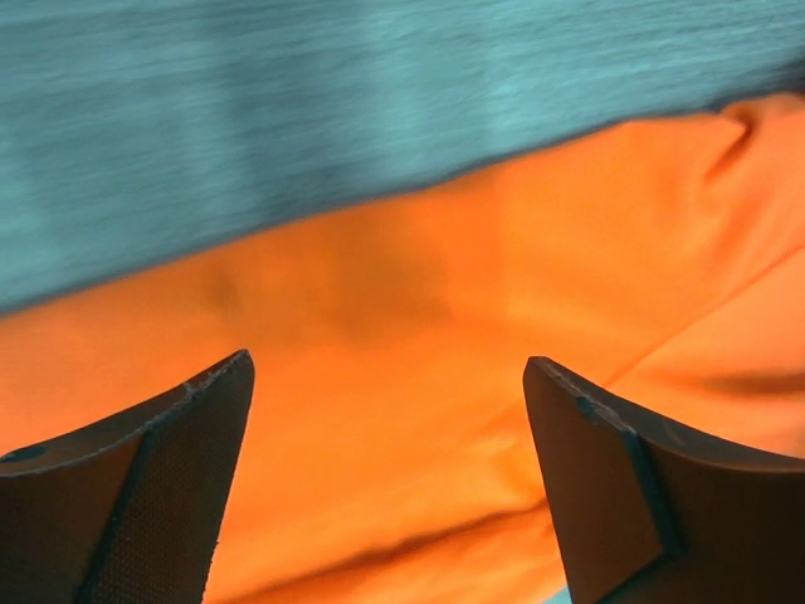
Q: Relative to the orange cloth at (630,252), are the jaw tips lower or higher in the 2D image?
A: lower
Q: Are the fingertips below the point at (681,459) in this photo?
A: no
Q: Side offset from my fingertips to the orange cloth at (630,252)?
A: right by 91 mm
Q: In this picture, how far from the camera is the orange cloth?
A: 189 mm
